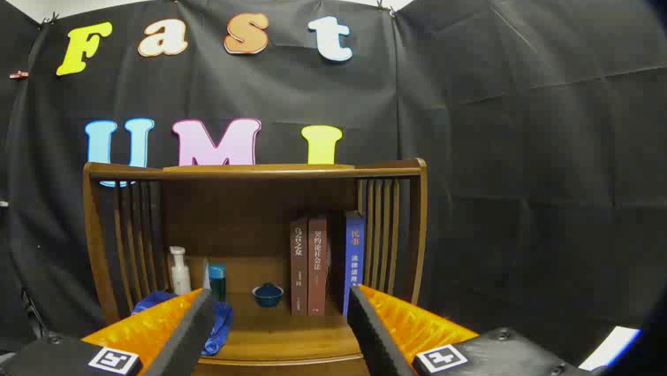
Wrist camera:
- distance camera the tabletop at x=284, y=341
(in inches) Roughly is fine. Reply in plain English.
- The estimated depth of the tabletop at x=284, y=341 from the camera is 19 in.
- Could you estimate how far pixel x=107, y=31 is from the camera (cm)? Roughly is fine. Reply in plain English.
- In camera coordinates, pixel x=107, y=31 has a depth of 83 cm.
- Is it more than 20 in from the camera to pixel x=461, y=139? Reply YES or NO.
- YES
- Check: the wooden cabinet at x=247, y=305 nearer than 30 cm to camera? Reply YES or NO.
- NO
